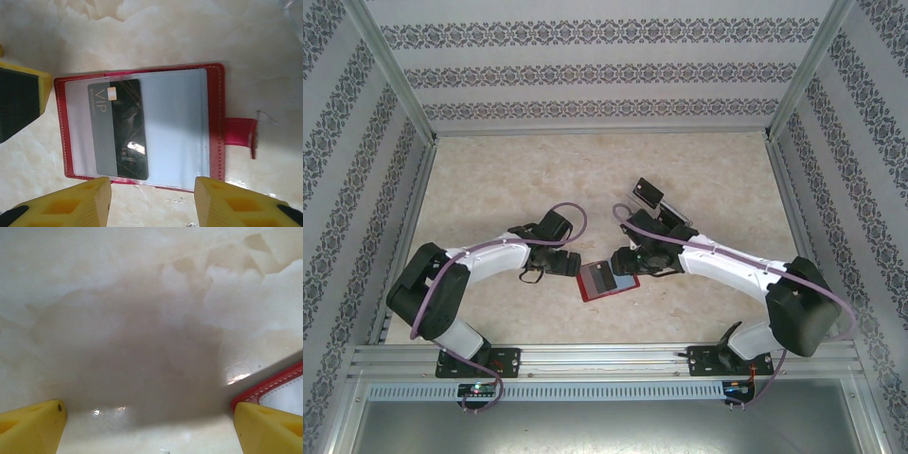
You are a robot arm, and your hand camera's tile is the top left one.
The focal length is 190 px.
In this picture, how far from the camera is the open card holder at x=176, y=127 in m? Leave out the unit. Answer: 0.157
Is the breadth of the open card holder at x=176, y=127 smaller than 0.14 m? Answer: Yes
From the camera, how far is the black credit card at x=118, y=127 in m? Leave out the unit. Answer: 0.172
